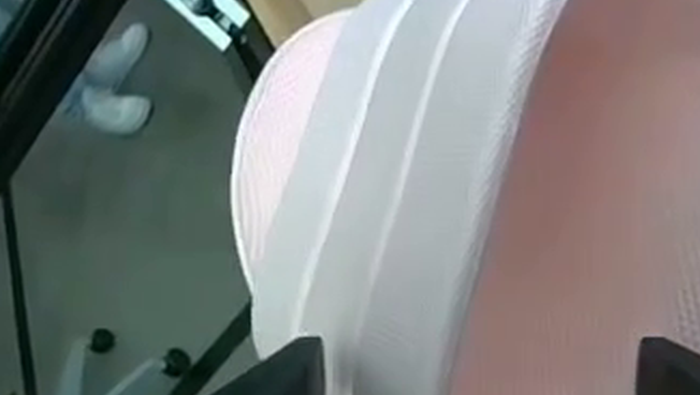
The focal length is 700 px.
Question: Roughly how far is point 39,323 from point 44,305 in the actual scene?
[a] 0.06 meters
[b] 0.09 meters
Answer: a

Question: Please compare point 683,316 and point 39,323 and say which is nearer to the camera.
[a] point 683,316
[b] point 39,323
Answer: a

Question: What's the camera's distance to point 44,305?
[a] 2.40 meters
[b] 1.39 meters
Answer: a

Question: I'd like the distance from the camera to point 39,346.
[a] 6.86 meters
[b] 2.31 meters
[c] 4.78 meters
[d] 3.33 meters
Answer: b

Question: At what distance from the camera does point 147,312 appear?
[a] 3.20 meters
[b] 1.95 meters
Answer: b

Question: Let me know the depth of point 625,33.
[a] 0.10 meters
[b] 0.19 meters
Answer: a

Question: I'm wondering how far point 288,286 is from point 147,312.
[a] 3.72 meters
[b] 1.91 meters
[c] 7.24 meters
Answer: b

